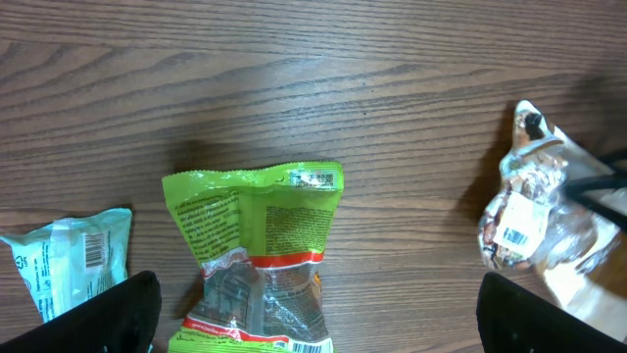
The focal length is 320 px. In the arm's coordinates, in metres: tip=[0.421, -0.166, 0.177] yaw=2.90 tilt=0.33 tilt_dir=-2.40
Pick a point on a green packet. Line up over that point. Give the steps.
Green packet: pixel (253, 215)
Going straight down, the gripper lands at: (273, 181)
Gap right in the picture ≈ -0.017 m
Gap up in the picture ≈ -0.024 m
Picture right, in the arm's axes = (cos(yaw), sin(yaw)) = (cos(2.90), sin(2.90)) = (-0.971, 0.239)
Picture up, in the arm's axes = (-sin(yaw), cos(yaw)) = (-0.239, -0.971)
Move = gap right × picture right + gap up × picture up = -0.017 × (-0.971, 0.239) + (-0.024) × (-0.239, -0.971) = (0.022, 0.019) m
New position = tip + move = (0.421, -0.166) + (0.022, 0.019) = (0.443, -0.147) m
Length of the move = √(0.022² + 0.019²) = 0.029 m
Lined up to begin with (within 0.02 m)? 0.029 ≥ 0.02, so no
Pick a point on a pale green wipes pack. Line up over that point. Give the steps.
Pale green wipes pack: pixel (71, 254)
Going straight down, the gripper lands at: (273, 181)
Gap right in the picture ≈ -0.147 m
Gap up in the picture ≈ -0.048 m
Picture right, in the arm's axes = (cos(yaw), sin(yaw)) = (cos(2.90), sin(2.90)) = (-0.971, 0.239)
Picture up, in the arm's axes = (-sin(yaw), cos(yaw)) = (-0.239, -0.971)
Move = gap right × picture right + gap up × picture up = -0.147 × (-0.971, 0.239) + (-0.048) × (-0.239, -0.971) = (0.154, 0.011) m
New position = tip + move = (0.421, -0.166) + (0.154, 0.011) = (0.575, -0.155) m
Length of the move = √(0.154² + 0.011²) = 0.154 m
Lined up to begin with (within 0.02 m)? 0.154 ≥ 0.02, so no
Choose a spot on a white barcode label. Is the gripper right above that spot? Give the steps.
White barcode label: pixel (521, 229)
Going straight down, the gripper lands at: (273, 181)
Gap right in the picture ≈ 0.217 m
Gap up in the picture ≈ -0.044 m
Picture right, in the arm's axes = (cos(yaw), sin(yaw)) = (cos(2.90), sin(2.90)) = (-0.971, 0.239)
Picture up, in the arm's axes = (-sin(yaw), cos(yaw)) = (-0.239, -0.971)
Move = gap right × picture right + gap up × picture up = 0.217 × (-0.971, 0.239) + (-0.044) × (-0.239, -0.971) = (-0.200, 0.095) m
New position = tip + move = (0.421, -0.166) + (-0.200, 0.095) = (0.221, -0.071) m
Length of the move = √((-0.200)² + 0.095²) = 0.221 m
Lined up (within 0.02 m)? 0.221 ≥ 0.02, so no
